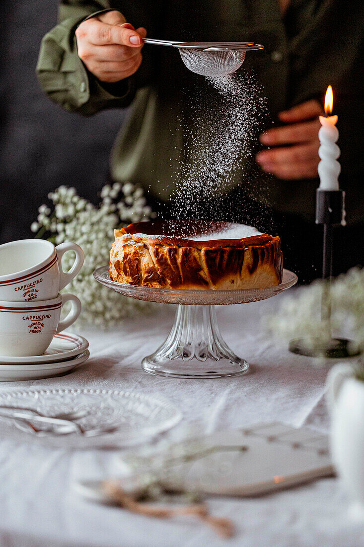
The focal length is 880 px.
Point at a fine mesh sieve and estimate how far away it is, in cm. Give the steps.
Pixel: (211, 55)
Endpoints: (143, 40), (262, 48)
Size in the image = sqrt((262 - 143)**2 + (48 - 40)**2) = 119 px
Actual size ~ 15.5 cm
Distance = focal length * actual size / size in the image = 880 * 15.5 / 119 = 114.6 cm
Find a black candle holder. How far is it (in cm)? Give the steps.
Pixel: (327, 219)
Endpoints: (323, 355), (331, 190)
Size in the image = sqrt((331 - 323)**2 + (355 - 190)**2) = 165 px
Actual size ~ 21.9 cm
Distance = focal length * actual size / size in the image = 880 * 21.9 / 165 = 116.8 cm
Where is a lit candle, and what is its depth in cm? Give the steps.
Pixel: (328, 147)
Endpoints: (328, 86), (328, 189)
Size in the image = 189 - 86 = 103 px
Actual size ~ 13.5 cm
Distance = focal length * actual size / size in the image = 880 * 13.5 / 103 = 115.3 cm
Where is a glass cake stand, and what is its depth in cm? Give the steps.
Pixel: (195, 328)
Endpoints: (95, 277), (293, 284)
Size in the image = sqrt((293 - 95)**2 + (284 - 277)**2) = 198 px
Actual size ~ 24.7 cm
Distance = focal length * actual size / size in the image = 880 * 24.7 / 198 = 109.8 cm
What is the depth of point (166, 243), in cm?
102.3
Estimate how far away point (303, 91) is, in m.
1.446
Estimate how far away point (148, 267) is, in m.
1.024
